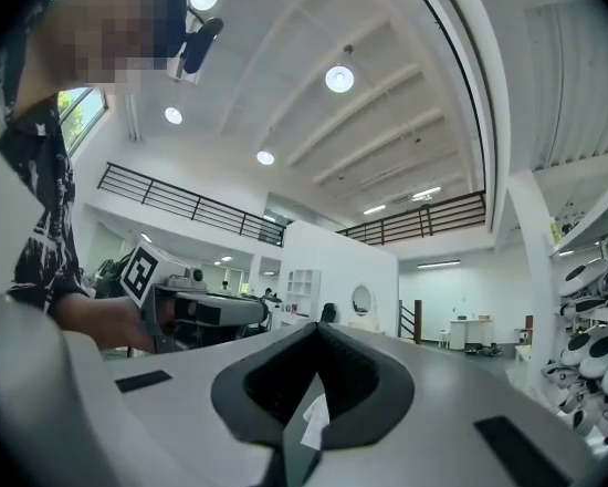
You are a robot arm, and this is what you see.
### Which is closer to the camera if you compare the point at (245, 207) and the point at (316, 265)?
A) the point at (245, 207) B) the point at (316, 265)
B

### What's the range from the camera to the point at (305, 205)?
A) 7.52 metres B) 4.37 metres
A

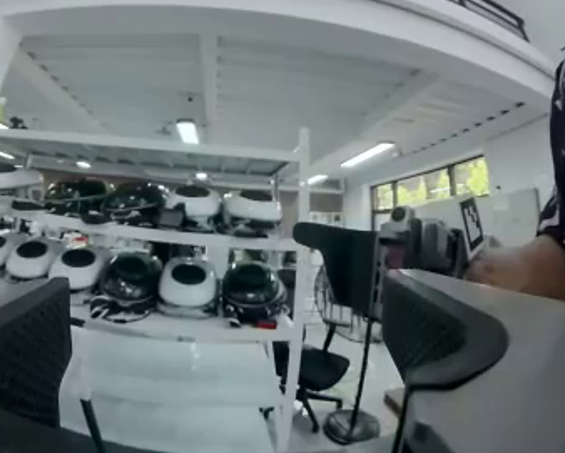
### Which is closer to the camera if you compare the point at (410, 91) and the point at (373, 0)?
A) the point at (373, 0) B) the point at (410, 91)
A

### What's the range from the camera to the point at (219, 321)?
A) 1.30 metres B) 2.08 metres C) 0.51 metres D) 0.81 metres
A

